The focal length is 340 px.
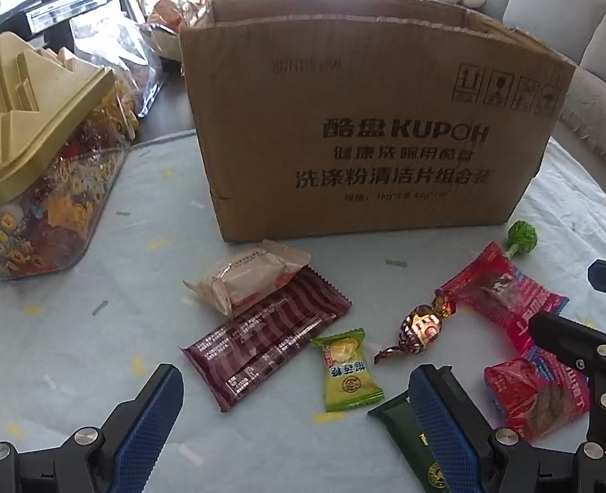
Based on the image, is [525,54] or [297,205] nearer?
[525,54]

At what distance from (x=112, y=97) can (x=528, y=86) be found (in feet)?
1.181

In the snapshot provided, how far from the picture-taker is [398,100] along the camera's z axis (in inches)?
6.30

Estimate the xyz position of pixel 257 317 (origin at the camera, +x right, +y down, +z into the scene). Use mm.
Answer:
(-26, 40, 188)

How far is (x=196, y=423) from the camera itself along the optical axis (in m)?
0.153

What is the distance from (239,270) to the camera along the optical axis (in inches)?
7.23

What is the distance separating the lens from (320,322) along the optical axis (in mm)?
188

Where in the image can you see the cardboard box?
(366,125)

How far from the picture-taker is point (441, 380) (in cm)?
9.2

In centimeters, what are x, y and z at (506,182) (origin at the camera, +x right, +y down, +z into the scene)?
(14.7, -4.9, 21.0)

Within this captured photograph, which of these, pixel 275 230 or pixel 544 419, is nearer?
pixel 544 419

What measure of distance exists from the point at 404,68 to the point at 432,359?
15.7cm

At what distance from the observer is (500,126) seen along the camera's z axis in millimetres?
172

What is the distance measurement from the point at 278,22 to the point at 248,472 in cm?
21.0

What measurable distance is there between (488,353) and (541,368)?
0.037m

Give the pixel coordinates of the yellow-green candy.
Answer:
[347,372]

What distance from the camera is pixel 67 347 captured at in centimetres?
18.0

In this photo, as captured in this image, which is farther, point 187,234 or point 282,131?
point 187,234

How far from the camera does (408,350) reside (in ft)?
0.561
